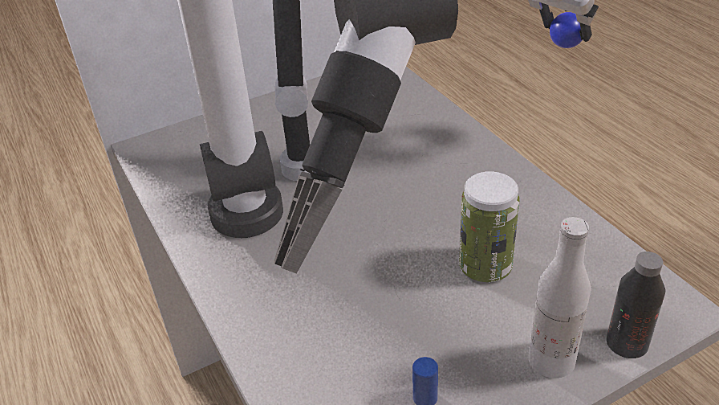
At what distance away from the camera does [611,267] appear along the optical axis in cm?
107.8

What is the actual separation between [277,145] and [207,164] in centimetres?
28.3

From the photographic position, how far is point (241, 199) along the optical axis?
1151 mm

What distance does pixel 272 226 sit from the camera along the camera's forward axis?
46.48 inches

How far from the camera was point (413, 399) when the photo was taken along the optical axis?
0.917 m

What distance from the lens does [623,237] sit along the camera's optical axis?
1126mm

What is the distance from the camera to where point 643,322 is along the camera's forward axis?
2.977 feet

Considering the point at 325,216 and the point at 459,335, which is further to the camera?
the point at 459,335

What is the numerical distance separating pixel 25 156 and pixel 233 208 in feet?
5.860

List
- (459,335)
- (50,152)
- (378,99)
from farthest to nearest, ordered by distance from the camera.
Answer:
(50,152) → (459,335) → (378,99)

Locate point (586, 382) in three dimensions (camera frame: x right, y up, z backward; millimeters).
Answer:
(287, -226, -928)

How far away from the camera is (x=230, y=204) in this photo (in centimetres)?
116.1

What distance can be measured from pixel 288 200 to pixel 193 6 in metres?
0.404

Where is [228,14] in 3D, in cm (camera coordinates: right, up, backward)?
(-17.1, 24.5, -95.8)

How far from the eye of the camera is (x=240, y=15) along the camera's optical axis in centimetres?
138.8

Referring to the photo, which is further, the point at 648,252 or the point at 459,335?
the point at 459,335

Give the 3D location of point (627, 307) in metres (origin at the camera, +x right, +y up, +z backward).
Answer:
(0.329, -0.128, -0.903)

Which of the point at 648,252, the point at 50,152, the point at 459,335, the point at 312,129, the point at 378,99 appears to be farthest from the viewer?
the point at 50,152

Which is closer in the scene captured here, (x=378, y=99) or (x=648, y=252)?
(x=378, y=99)

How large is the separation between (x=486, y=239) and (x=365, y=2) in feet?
1.452

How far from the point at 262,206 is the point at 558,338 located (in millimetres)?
516

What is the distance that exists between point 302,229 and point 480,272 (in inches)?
17.21

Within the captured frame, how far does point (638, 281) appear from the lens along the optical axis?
2.899ft
